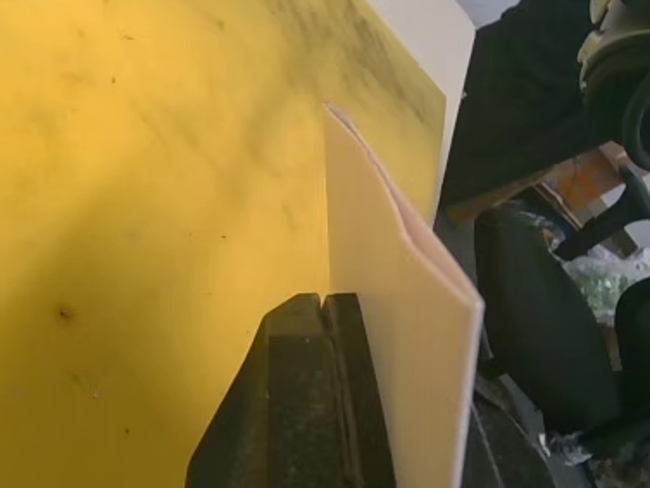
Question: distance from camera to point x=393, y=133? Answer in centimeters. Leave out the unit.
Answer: 30.0

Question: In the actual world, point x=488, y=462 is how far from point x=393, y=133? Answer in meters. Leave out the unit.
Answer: 0.247

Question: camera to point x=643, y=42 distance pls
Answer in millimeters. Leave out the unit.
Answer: 267

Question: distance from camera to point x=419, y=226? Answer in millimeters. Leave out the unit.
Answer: 64

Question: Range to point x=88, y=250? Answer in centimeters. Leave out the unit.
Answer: 14.0

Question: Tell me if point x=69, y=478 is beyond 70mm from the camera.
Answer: Yes

